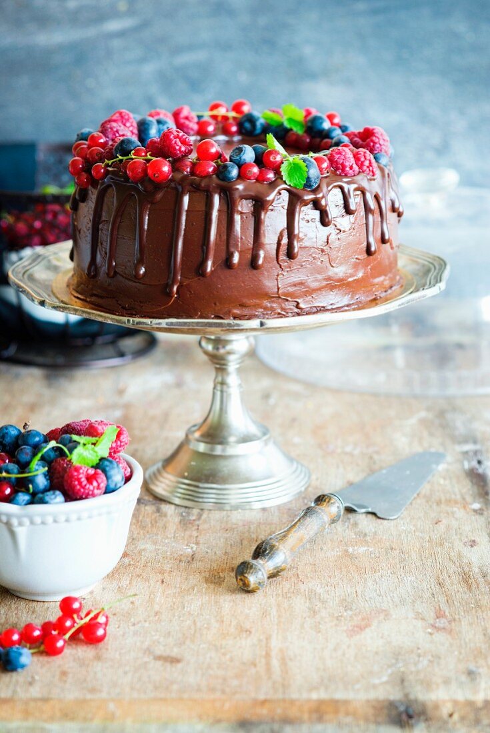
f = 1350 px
Q1. Measure the silver cake stand for me, longest side. Tell me briefly.
A1. A ruler laid along the silver cake stand would read about 27.5 centimetres.

Q2. If you measured the chocolate cake with a tape, what would you get along its longest side? Tell me briefly.
A2. Lengthwise, the chocolate cake comes in at around 19.4 centimetres.

Q3. Tell me how far into the scene the chocolate cake sits, measured from the camera. Tell me briefly.
A3. The chocolate cake lies at roughly 77.4 centimetres from the camera.

